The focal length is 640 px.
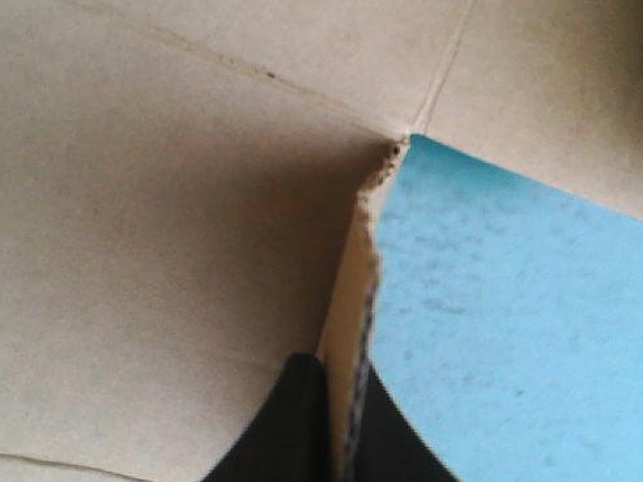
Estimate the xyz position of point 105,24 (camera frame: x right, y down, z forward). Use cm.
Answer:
(-4.7, -4.7, 14.1)

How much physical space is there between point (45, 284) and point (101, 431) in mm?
42

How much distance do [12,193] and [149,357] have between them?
0.169ft

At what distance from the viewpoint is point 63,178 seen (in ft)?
0.480

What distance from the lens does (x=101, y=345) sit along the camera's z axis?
160mm

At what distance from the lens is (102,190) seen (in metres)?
0.150

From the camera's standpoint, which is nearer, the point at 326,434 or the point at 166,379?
the point at 326,434

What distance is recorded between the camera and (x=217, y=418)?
0.579 feet

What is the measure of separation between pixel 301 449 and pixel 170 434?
0.321ft

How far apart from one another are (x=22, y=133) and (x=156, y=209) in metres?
0.033

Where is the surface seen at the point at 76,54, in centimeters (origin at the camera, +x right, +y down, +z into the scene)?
(-5.3, -4.1, 14.1)

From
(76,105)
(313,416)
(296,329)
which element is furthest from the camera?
(296,329)

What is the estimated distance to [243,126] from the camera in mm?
157

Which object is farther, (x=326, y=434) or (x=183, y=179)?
(x=183, y=179)

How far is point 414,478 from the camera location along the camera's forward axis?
0.260ft

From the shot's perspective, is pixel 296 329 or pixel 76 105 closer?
pixel 76 105

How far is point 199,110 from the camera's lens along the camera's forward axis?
0.501 ft

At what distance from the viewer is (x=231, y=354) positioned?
0.173 metres

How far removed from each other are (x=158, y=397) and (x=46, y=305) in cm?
3.8

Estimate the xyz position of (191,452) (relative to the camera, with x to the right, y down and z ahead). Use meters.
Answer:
(-0.035, 0.057, 0.177)

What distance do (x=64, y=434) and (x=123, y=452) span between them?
0.052 ft

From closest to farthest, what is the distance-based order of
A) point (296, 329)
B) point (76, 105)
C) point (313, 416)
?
1. point (313, 416)
2. point (76, 105)
3. point (296, 329)

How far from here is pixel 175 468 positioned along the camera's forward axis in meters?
0.176
